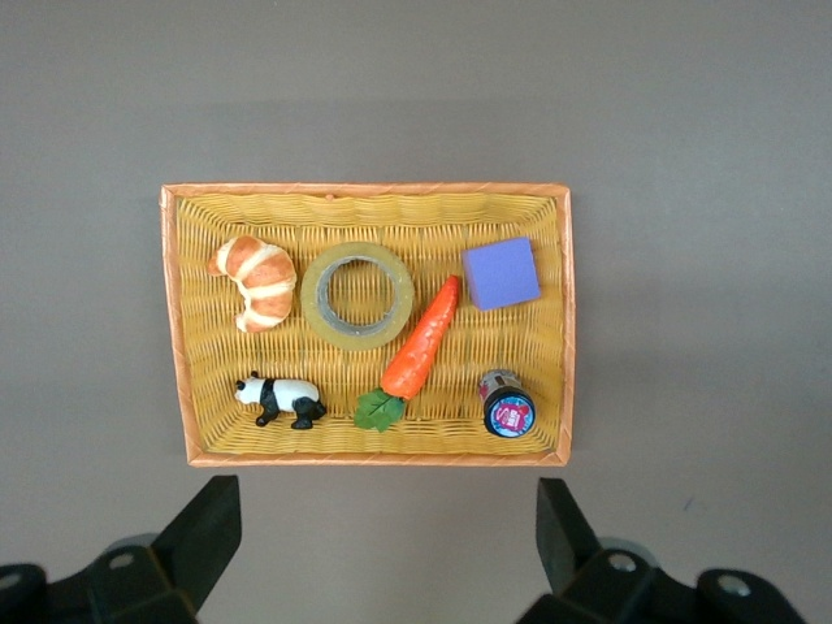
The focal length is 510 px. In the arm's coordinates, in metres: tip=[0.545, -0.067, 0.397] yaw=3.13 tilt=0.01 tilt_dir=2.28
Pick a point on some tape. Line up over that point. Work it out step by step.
Tape: pixel (351, 337)
Going straight down, the gripper lands at: (407, 342)
Error right in the picture ≈ -0.055 m
Error up in the picture ≈ 0.009 m
Picture right, in the arm's axes = (cos(yaw), sin(yaw)) = (cos(3.13), sin(3.13)) = (-1.000, 0.012)
Picture up, in the arm's axes = (-sin(yaw), cos(yaw)) = (-0.012, -1.000)
Move = error right × picture right + error up × picture up = -0.055 × (-1.000, 0.012) + 0.009 × (-0.012, -1.000) = (0.055, -0.010) m
Target = tip + move = (0.545, -0.067) + (0.055, -0.010) = (0.600, -0.077) m
Distance to move = √(0.055² + (-0.010)²) = 0.056 m
Lined up before moving (within 0.02 m)? 0.056 ≥ 0.02, so no
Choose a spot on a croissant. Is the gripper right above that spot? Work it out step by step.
Croissant: pixel (261, 269)
Going straight down, the gripper lands at: (407, 342)
Error right in the picture ≈ -0.142 m
Error up in the picture ≈ 0.079 m
Picture right, in the arm's axes = (cos(yaw), sin(yaw)) = (cos(3.13), sin(3.13)) = (-1.000, 0.012)
Picture up, in the arm's axes = (-sin(yaw), cos(yaw)) = (-0.012, -1.000)
Move = error right × picture right + error up × picture up = -0.142 × (-1.000, 0.012) + 0.079 × (-0.012, -1.000) = (0.141, -0.081) m
Target = tip + move = (0.545, -0.067) + (0.141, -0.081) = (0.686, -0.148) m
Distance to move = √(0.141² + (-0.081)²) = 0.163 m
Lined up (within 0.02 m)? 0.163 ≥ 0.02, so no
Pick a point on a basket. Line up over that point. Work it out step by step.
Basket: pixel (423, 221)
Going straight down, the gripper lands at: (407, 342)
Error right in the picture ≈ 0.020 m
Error up in the picture ≈ 0.126 m
Picture right, in the arm's axes = (cos(yaw), sin(yaw)) = (cos(3.13), sin(3.13)) = (-1.000, 0.012)
Picture up, in the arm's axes = (-sin(yaw), cos(yaw)) = (-0.012, -1.000)
Move = error right × picture right + error up × picture up = 0.020 × (-1.000, 0.012) + 0.126 × (-0.012, -1.000) = (-0.022, -0.126) m
Target = tip + move = (0.545, -0.067) + (-0.022, -0.126) = (0.523, -0.193) m
Distance to move = √((-0.022)² + (-0.126)²) = 0.128 m
Lined up before moving (within 0.02 m)? 0.128 ≥ 0.02, so no
